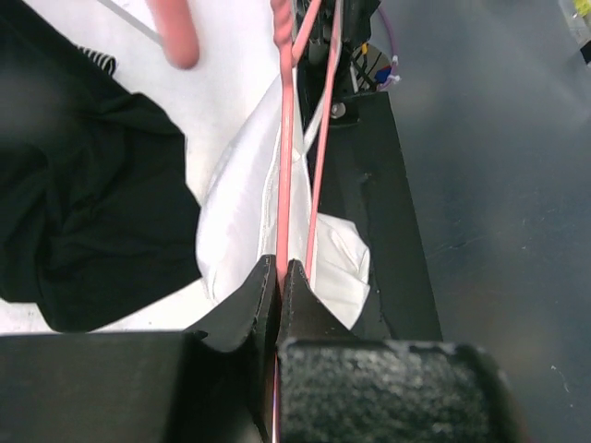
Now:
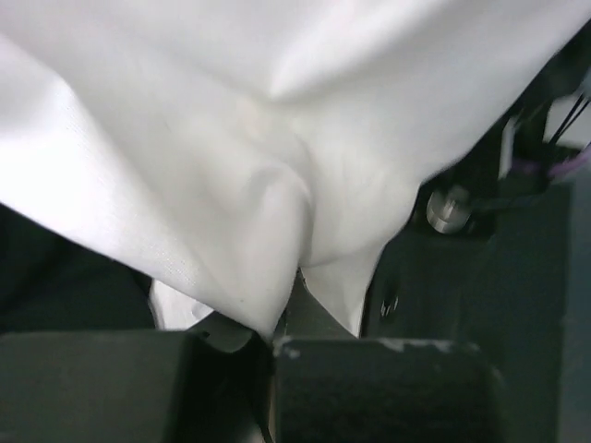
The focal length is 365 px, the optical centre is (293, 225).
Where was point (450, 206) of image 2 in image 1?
[335, 107]
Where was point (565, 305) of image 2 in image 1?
[399, 143]
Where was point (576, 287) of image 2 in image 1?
[402, 135]
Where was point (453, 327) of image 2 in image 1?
[353, 163]
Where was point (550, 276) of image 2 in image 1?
[390, 132]
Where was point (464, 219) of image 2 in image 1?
[343, 112]
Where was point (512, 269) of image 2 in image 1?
[372, 132]
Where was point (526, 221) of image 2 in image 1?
[372, 110]
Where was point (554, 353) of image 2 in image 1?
[401, 164]
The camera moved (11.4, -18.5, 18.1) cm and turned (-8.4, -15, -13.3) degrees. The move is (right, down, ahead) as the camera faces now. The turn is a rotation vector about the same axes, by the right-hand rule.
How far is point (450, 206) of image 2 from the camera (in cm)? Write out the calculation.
In image 1: (335, 107)
Lens distortion: small
With the camera's turn undone = (335, 107) rotated by (8.4, 15, 13.3) degrees = (480, 59)
Disparity in y = 59 - 206 = -147 px
Pixels from centre = 59 - 225 = -166 px
Depth = (focal length * move down - pixels from centre * move ahead) / disparity = (365 * (-18.5) - (-166) * 18.1) / (-147) = (-6752.5 - (-3004.6)) / (-147) = -3747.9 / (-147) = 25.5 cm
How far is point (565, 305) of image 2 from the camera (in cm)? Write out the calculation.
In image 1: (399, 143)
Lens distortion: small
With the camera's turn undone = (399, 143) rotated by (8.4, 15, 13.3) degrees = (548, 114)
Disparity in y = 114 - 305 = -191 px
Pixels from centre = 114 - 225 = -111 px
Depth = (focal length * move down - pixels from centre * move ahead) / disparity = (365 * (-18.5) - (-111) * 18.1) / (-191) = (-6752.5 - (-2009.1)) / (-191) = -4743.4 / (-191) = 24.8 cm
